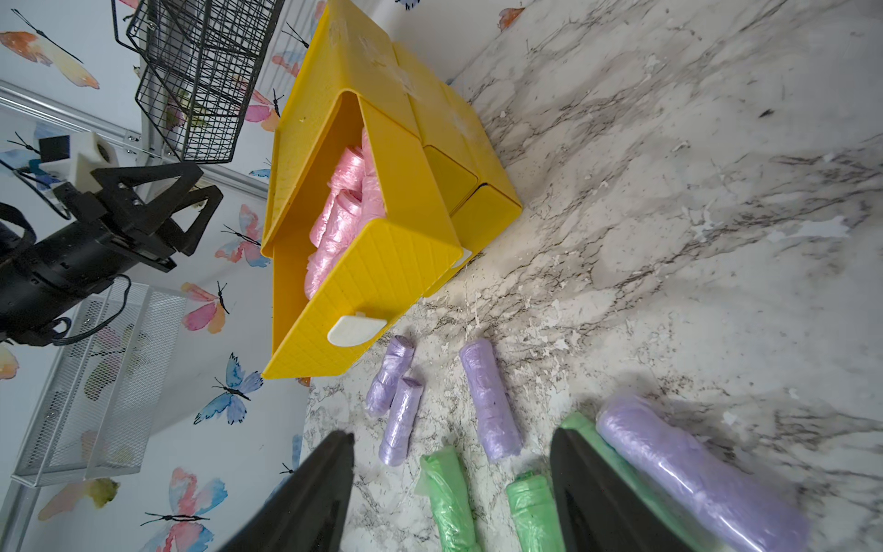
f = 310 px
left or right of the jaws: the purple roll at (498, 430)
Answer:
Should be right.
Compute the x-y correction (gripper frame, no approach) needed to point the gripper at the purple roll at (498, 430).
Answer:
Move the gripper 4.9 centimeters to the right and 16.2 centimeters down.
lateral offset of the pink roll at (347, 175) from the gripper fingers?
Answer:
Estimate: 9.0 centimeters to the left.
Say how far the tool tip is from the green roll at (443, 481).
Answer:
About 26.6 centimeters from the green roll at (443, 481).
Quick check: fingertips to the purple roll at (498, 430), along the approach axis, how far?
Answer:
13.5 centimeters along the approach axis.
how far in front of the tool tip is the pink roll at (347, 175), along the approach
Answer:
22.6 centimeters in the pointing direction.
